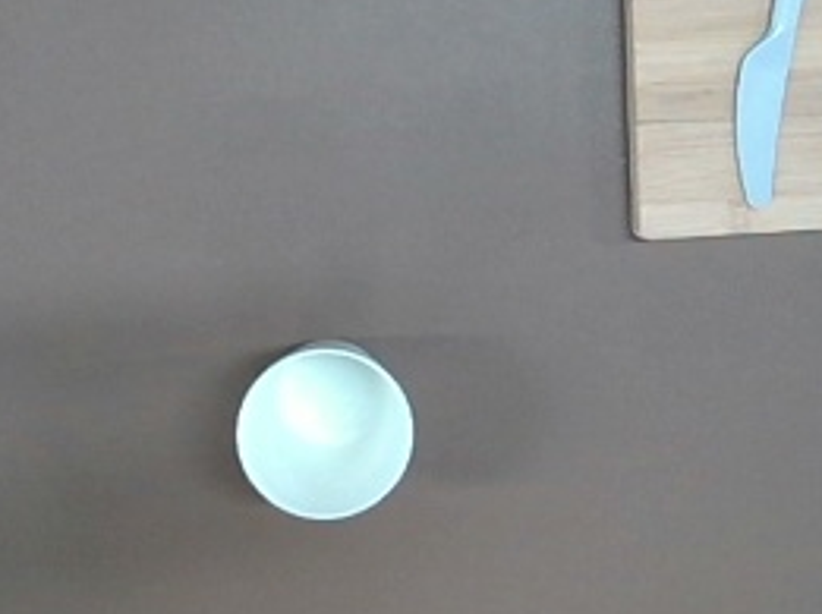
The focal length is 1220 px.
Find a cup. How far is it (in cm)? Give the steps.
Location: (322, 423)
Edge pixels: (237, 429), (411, 429)
Span in pixels = 411 - 237 = 174 px
Physical span ≈ 7.8 cm
Depth = focal length * physical span / span in pixels = 1220 * 7.8 / 174 = 54.7 cm
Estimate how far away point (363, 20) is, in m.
0.575
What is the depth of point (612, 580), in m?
0.624
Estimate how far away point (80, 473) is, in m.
0.613
